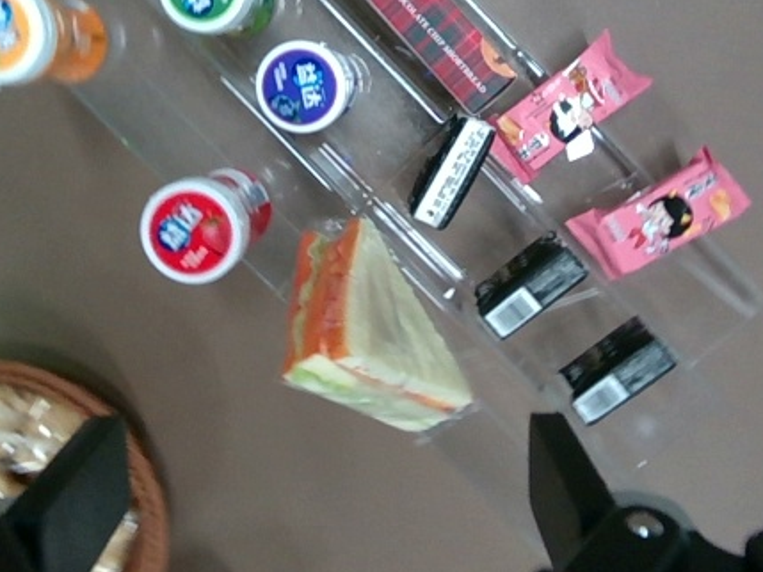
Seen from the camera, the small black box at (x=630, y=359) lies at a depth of 443 mm.
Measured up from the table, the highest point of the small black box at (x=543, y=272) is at 144 mm.
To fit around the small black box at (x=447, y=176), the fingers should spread 30 mm.
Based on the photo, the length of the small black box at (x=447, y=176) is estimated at 75 mm.
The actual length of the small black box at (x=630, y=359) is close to 68 mm.
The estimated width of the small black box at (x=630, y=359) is 41 mm.
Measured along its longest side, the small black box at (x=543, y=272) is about 71 mm.
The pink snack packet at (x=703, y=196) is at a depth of 500 mm.
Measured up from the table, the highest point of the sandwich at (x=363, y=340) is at 259 mm.
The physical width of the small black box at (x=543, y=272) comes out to 39 mm.
